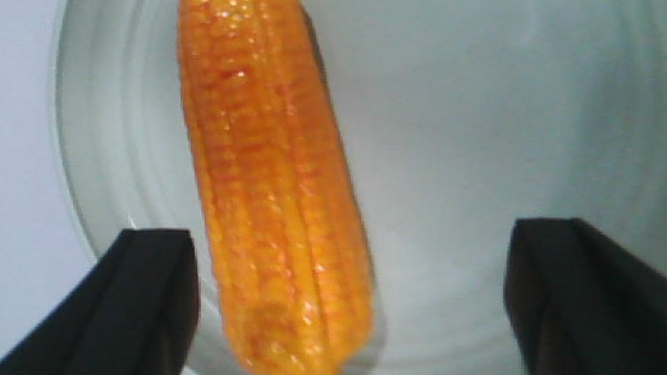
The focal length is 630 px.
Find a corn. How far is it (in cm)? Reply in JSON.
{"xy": [284, 229], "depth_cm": 16.8}
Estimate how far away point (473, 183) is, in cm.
19.1
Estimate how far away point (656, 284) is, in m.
0.089
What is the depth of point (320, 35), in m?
0.202
